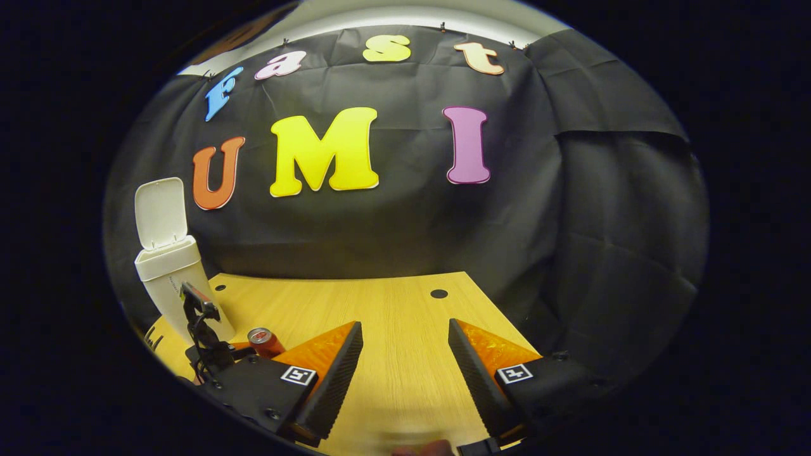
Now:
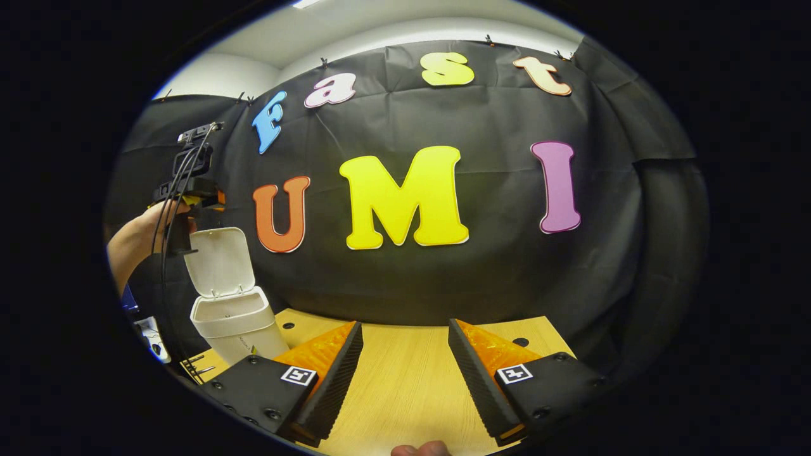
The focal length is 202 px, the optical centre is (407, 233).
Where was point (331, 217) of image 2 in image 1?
[259, 171]
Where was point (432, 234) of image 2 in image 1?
[345, 179]
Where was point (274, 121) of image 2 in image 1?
[224, 92]
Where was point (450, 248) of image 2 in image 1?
[361, 193]
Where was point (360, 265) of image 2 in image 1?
[281, 214]
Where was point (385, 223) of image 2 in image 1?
[304, 171]
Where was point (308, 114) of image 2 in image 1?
[255, 85]
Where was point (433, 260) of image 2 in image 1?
[346, 205]
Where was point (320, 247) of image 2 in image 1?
[247, 200]
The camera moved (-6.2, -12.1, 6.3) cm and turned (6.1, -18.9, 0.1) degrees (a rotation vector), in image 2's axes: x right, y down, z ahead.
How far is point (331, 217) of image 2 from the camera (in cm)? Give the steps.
Same point in image 1: (259, 171)
Lens distortion: too large to triangulate
Depth ≈ 63.0 cm
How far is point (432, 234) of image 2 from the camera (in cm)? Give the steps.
Same point in image 1: (345, 179)
Lens distortion: too large to triangulate
Depth ≈ 57.5 cm
